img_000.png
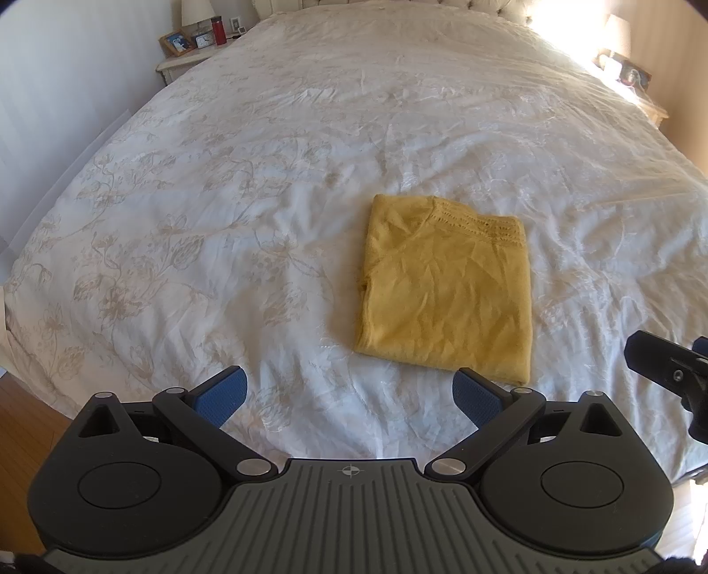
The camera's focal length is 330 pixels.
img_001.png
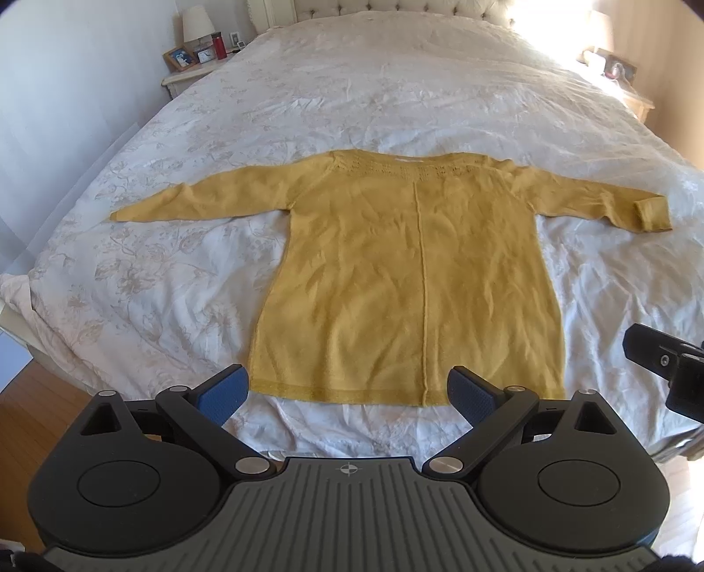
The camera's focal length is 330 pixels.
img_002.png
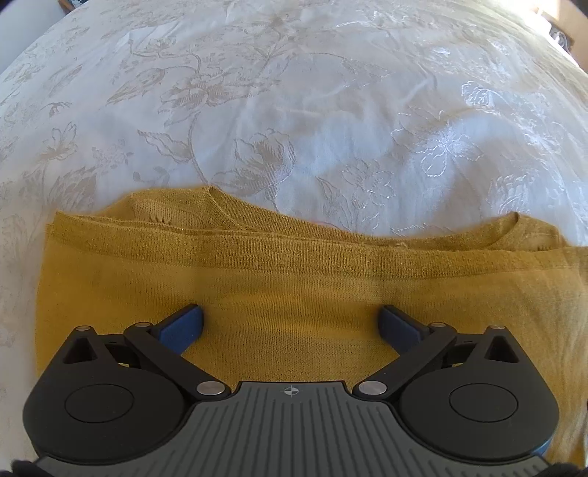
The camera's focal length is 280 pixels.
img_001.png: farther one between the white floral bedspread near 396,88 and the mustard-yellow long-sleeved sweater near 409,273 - the white floral bedspread
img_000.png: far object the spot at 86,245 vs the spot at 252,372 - the spot at 86,245
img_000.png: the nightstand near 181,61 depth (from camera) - 1.302m
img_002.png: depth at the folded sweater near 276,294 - 0.128m
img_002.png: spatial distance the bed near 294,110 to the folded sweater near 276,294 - 0.125m
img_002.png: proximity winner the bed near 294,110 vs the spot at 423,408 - the spot at 423,408
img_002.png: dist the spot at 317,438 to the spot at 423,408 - 0.026m
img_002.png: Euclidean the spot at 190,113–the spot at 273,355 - 0.171m
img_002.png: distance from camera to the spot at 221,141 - 0.165m
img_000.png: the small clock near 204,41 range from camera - 1.310m
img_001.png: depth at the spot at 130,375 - 0.393m
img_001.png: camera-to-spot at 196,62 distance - 1.495m
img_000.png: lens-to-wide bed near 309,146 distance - 0.559m
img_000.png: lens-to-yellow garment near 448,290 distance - 0.366m
